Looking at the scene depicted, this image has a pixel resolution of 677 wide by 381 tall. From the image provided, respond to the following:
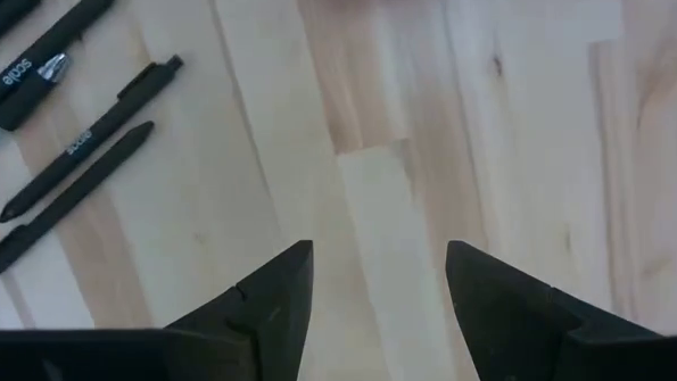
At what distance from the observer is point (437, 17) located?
0.203 m

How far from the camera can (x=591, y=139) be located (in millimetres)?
217

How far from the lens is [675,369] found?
0.130 ft

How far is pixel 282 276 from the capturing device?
79 millimetres

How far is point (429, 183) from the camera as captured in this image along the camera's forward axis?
0.729 ft

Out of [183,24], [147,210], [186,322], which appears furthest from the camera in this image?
[147,210]

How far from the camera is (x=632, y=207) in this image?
22.6 cm

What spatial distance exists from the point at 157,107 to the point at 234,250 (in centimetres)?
9.5

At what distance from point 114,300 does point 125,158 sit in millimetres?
94

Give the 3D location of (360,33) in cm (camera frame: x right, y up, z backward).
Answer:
(1.2, 8.7, -20.5)

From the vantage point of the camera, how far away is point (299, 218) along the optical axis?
22.6 centimetres

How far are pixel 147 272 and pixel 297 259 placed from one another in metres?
0.184

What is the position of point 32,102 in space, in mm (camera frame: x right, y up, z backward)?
(-169, 48, -205)

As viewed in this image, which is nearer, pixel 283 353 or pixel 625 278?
pixel 283 353

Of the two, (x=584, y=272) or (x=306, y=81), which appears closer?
(x=306, y=81)

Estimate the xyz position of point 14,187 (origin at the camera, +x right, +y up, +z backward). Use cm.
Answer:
(-19.2, 0.2, -22.1)

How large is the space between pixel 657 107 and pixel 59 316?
1.284 ft

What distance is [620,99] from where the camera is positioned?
0.212m

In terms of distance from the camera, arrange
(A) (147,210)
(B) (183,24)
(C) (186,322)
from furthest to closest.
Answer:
1. (A) (147,210)
2. (B) (183,24)
3. (C) (186,322)

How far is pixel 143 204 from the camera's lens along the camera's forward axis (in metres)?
0.224

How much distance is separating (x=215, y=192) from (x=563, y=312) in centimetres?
19.6
